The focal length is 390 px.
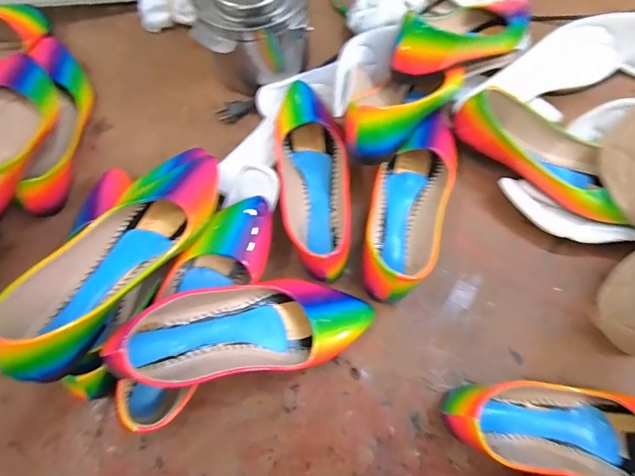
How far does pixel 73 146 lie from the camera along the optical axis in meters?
0.478

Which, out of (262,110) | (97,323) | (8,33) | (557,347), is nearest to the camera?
(97,323)

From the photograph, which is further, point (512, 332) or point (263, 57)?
point (263, 57)

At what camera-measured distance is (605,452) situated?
0.362m

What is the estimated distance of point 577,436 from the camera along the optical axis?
1.227 feet

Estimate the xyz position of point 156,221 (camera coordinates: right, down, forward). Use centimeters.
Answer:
(-16.6, -1.7, 40.4)

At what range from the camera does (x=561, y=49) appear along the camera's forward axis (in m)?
0.485

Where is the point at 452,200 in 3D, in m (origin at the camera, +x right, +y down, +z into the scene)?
(0.160, -0.045, 0.467)

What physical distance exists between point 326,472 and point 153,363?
195mm

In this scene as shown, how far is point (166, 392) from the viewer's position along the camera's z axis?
1.312ft

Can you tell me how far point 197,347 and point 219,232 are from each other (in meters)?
0.116

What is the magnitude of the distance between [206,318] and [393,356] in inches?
7.71

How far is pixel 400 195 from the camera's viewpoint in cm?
47.0

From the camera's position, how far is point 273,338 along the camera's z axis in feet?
1.308

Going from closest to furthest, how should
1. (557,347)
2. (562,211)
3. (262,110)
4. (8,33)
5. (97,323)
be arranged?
1. (97,323)
2. (557,347)
3. (562,211)
4. (262,110)
5. (8,33)

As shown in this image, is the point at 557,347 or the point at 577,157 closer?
the point at 557,347

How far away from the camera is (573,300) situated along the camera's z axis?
42.2cm

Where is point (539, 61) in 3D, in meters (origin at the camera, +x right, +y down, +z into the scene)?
(0.278, -0.221, 0.492)

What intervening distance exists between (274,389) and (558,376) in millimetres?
287

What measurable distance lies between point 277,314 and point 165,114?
1.034 ft

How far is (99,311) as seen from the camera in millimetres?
311

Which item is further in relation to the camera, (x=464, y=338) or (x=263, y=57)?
(x=263, y=57)

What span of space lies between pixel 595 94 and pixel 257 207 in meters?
0.511
